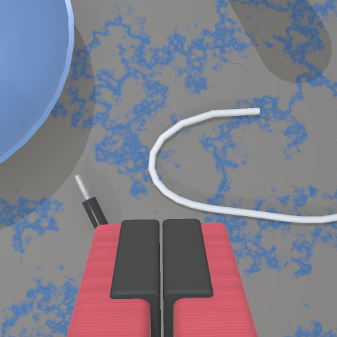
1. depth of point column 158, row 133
The depth is 26.5 centimetres.
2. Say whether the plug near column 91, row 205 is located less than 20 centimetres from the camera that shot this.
Nope.
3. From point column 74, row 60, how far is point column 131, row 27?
Around 4.6 centimetres, point to point.
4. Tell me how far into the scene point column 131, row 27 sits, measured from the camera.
Roughly 27.0 centimetres.
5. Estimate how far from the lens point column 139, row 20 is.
I'd say 27.1 centimetres.
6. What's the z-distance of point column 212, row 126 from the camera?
Its depth is about 27.0 centimetres.
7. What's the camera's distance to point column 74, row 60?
Maybe 26.3 centimetres.
